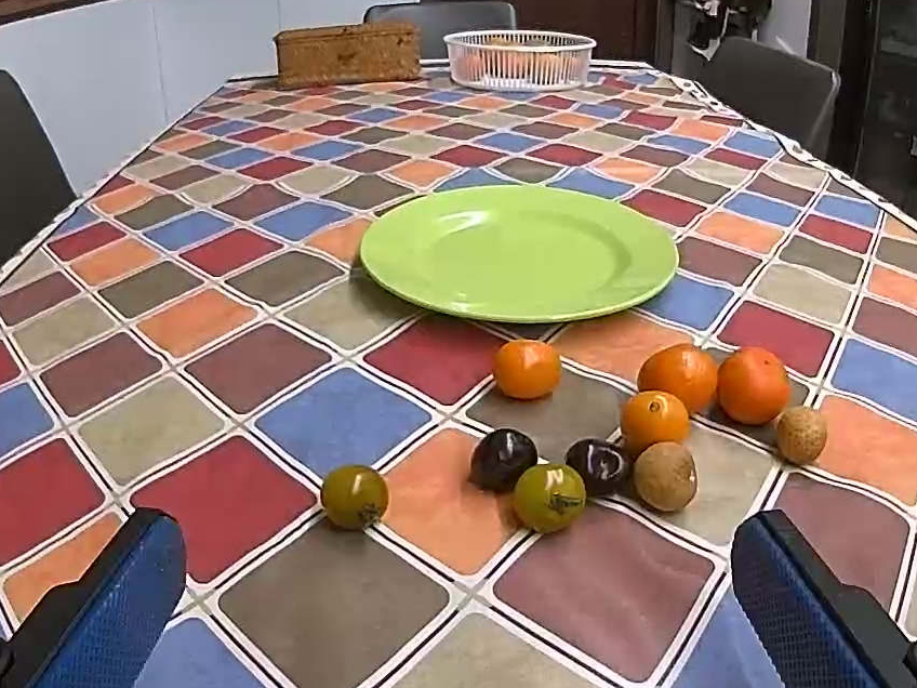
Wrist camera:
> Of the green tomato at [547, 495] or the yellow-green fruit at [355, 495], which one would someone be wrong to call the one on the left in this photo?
The green tomato.
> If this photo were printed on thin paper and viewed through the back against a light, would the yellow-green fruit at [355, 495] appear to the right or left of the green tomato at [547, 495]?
Right.
